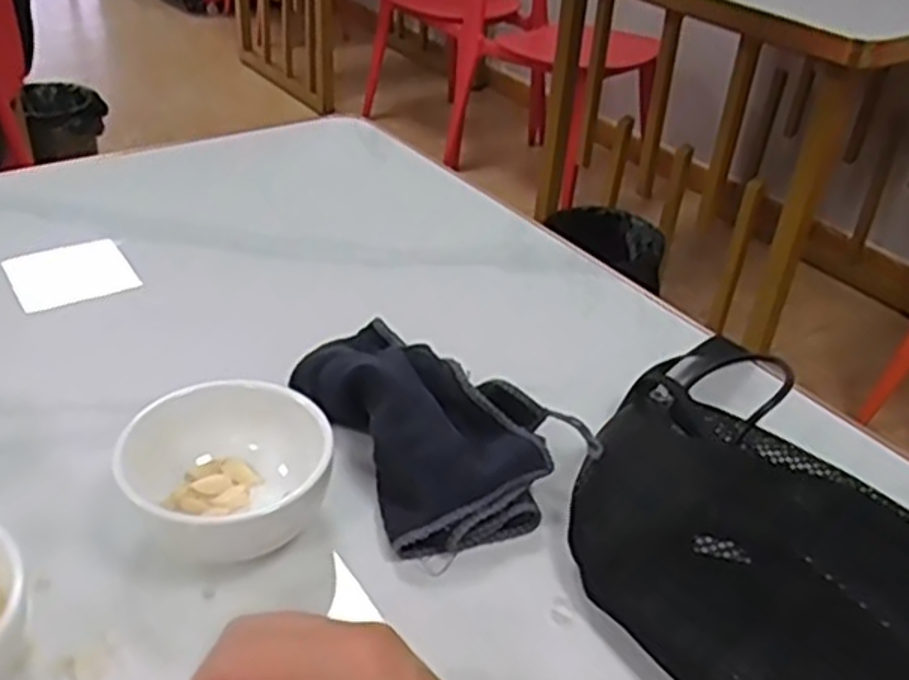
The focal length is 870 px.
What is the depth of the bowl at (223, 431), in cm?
41.9
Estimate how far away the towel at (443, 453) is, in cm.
46.5
